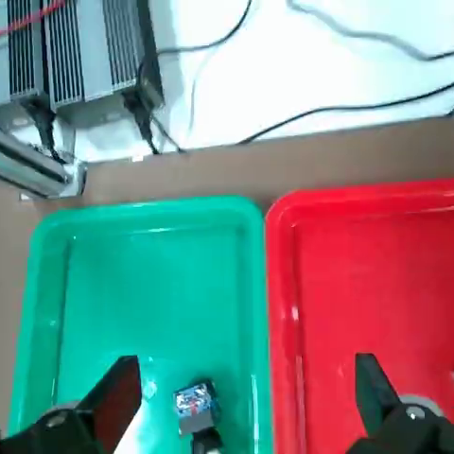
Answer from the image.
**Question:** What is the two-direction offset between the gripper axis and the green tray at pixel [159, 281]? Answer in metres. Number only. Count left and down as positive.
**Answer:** [0.114, 0.031]

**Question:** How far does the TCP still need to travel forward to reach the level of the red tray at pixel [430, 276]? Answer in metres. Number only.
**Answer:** 0.207

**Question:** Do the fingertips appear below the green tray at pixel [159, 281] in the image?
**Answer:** yes

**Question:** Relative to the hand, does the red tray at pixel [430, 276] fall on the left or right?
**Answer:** right

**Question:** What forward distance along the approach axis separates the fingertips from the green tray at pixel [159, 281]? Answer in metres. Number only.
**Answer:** 0.242

